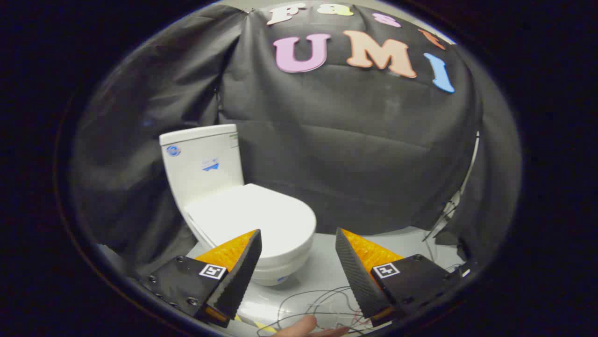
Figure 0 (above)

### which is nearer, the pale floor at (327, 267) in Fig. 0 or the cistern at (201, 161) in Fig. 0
Of the pale floor at (327, 267) in Fig. 0 and the cistern at (201, 161) in Fig. 0, the camera is closer to the cistern.

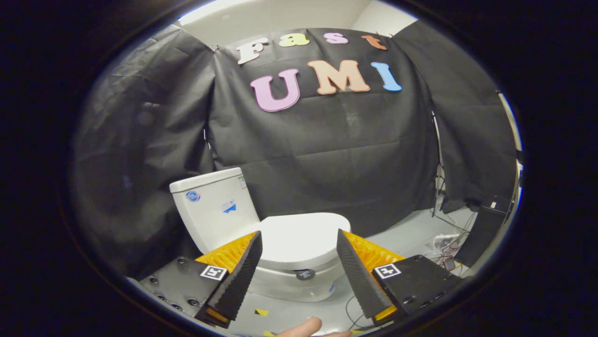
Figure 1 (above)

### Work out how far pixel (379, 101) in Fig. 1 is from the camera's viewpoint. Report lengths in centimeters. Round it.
Pixel (379, 101) in Fig. 1 is at a depth of 71 centimeters.

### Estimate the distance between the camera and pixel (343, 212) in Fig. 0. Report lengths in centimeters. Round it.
The depth of pixel (343, 212) in Fig. 0 is 81 centimeters.

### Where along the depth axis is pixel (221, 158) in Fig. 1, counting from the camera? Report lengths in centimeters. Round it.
The camera's distance to pixel (221, 158) in Fig. 1 comes out to 86 centimeters.

